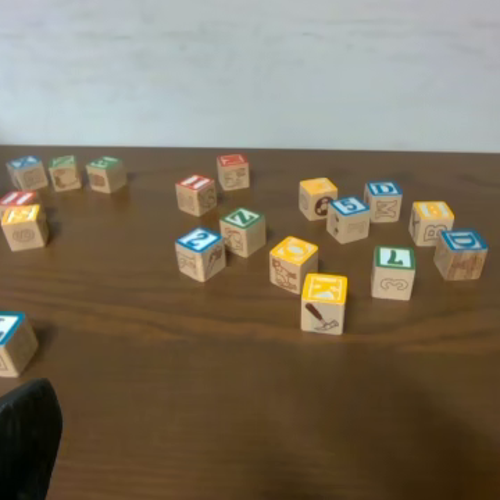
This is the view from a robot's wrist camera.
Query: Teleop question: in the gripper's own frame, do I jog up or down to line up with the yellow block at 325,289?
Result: Down
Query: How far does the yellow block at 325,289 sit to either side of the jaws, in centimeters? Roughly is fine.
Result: Right 3 centimeters
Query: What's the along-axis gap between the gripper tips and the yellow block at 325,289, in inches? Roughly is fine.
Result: 8 inches
